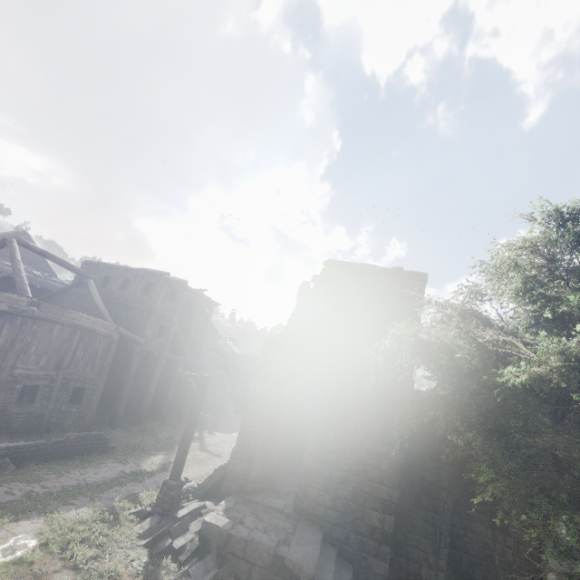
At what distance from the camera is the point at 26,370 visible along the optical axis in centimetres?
1352

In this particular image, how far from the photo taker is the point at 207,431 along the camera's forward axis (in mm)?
23812

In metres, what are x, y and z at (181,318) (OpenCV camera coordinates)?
(-9.96, 2.63, 26.67)

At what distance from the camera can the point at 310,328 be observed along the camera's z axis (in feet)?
39.5

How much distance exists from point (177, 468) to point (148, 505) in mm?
1760

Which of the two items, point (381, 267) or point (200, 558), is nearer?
point (200, 558)

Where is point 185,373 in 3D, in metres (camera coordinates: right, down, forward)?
(-4.05, 3.25, 11.23)

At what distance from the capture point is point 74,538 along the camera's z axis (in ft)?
25.1

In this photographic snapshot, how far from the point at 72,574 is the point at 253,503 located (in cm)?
537

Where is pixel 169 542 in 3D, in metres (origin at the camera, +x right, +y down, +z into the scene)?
(-3.44, 7.18, 8.25)

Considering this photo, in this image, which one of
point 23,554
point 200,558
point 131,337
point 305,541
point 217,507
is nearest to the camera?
point 23,554

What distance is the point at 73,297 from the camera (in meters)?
19.8

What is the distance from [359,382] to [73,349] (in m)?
14.7

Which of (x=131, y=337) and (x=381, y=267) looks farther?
(x=131, y=337)

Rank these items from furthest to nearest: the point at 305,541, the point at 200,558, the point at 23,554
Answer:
the point at 305,541 > the point at 200,558 > the point at 23,554

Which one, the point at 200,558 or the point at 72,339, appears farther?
the point at 72,339

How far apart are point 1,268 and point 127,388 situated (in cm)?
1755

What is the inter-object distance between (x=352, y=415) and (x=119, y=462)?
1060 centimetres

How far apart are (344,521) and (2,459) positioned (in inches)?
474

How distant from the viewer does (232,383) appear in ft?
40.8

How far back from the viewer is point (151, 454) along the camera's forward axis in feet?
49.4

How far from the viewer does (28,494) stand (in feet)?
29.0

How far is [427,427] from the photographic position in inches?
437
